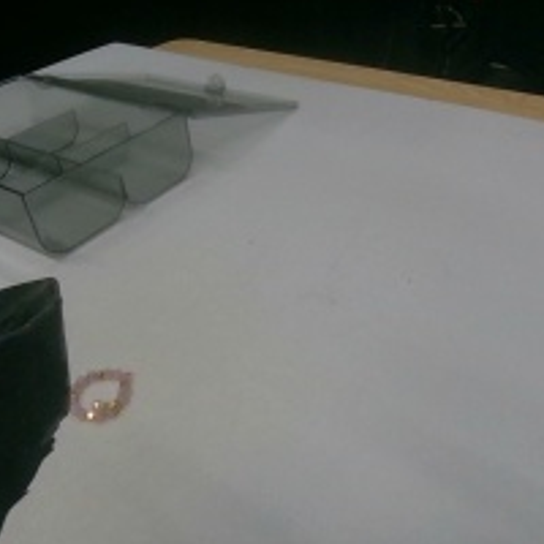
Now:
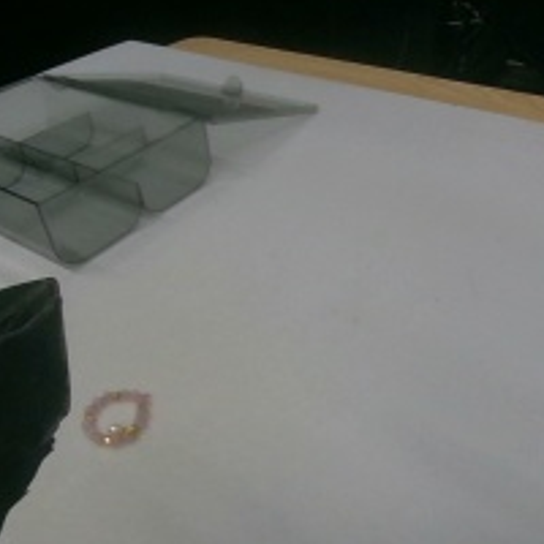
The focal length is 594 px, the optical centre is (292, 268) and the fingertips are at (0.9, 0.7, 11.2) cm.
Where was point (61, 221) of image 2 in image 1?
[46, 213]
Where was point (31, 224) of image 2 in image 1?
[17, 217]
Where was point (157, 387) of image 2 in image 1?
[140, 367]
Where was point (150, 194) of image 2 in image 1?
[133, 187]
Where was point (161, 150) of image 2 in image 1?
[143, 144]
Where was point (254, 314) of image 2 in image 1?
[235, 298]
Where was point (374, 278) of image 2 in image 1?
[353, 264]
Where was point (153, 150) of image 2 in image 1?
[135, 144]
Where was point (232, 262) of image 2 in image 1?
[213, 250]
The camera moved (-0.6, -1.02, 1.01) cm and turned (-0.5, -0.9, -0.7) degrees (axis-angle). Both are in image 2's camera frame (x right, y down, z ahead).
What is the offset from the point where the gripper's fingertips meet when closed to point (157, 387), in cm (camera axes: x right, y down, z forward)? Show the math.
Same point in image 1: (140, 367)
Lens distortion: small
Without the rotation = (140, 367) rotated by (0.5, 0.9, 0.7) degrees = (149, 360)
Disparity in y = 360 - 387 = -27 px
Pixels from centre = 360 - 268 = 92 px
Depth = (focal length · move down - pixels from centre · move ahead) / disparity = (594 · (-1.02) - 92 · 1.01) / (-27) = (-605.88 - 92.92) / (-27) = -698.8 / (-27) = 25.9 cm
Right of the camera = (x - centre x) · depth / focal length = (157 - 292) · 25.9 / 594 = -5.9 cm
Down from the camera = (y - centre y) · depth / focal length = (387 - 268) · 25.9 / 594 = 5.2 cm
Offset = (right, down, depth) - fingertips = (-5.9, 5.2, 25.9) - (0.9, 0.7, 11.2) = (-6.8, 4.5, 14.7) cm
Would closing now pinch that exact spot? no
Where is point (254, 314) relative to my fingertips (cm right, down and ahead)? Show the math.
Same point in image 1: (235, 298)
Lens distortion: small
Without the rotation = (235, 298) rotated by (0.5, 0.9, 0.7) degrees = (244, 292)
Disparity in y = 292 - 314 = -22 px
Pixels from centre = 292 - 268 = 24 px
Depth = (focal length · move down - pixels from centre · move ahead) / disparity = (594 · (-1.02) - 24 · 1.01) / (-22) = (-605.88 - 24.24) / (-22) = -630.12 / (-22) = 28.6 cm
Right of the camera = (x - centre x) · depth / focal length = (254 - 292) · 28.6 / 594 = -1.8 cm
Down from the camera = (y - centre y) · depth / focal length = (314 - 268) · 28.6 / 594 = 2.2 cm
Offset = (right, down, depth) - fingertips = (-1.8, 2.2, 28.6) - (0.9, 0.7, 11.2) = (-2.7, 1.5, 17.4) cm
Would closing now pinch that exact spot? no
